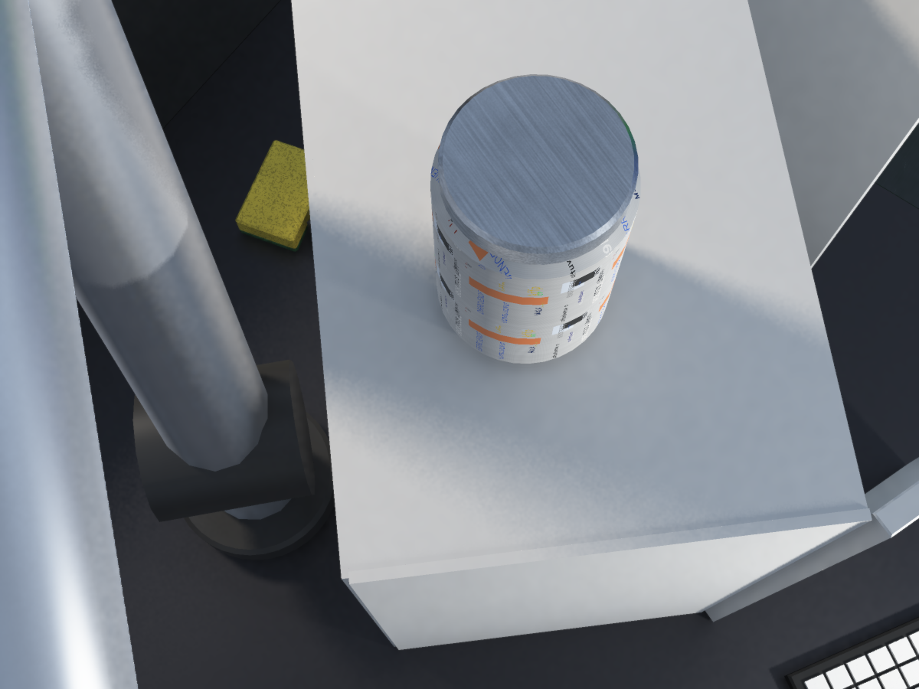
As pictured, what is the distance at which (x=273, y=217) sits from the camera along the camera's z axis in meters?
1.049

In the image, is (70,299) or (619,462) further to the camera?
(619,462)

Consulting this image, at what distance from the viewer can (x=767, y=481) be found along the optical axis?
56.3 centimetres

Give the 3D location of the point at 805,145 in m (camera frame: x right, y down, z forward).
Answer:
(0.264, -0.152, 0.883)

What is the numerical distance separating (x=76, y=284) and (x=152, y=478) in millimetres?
229

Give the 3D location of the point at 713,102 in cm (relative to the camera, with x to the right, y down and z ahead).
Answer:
(13.8, -13.2, 63.1)

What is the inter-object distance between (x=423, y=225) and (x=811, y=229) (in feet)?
1.553

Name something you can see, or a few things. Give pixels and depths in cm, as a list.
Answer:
- jar (531,215): 45.8 cm

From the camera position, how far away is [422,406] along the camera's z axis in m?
0.576

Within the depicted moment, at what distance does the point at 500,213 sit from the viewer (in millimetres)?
459

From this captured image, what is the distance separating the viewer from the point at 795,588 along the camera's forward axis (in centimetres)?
96.5

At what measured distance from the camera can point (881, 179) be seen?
6.168 ft

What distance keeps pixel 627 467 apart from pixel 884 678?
48.9 centimetres

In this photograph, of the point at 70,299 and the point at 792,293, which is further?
the point at 792,293

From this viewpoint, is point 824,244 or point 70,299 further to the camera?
point 824,244

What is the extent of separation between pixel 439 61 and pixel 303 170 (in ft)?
1.457

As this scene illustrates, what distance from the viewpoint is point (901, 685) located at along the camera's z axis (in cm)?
92.3

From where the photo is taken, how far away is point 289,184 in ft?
3.475
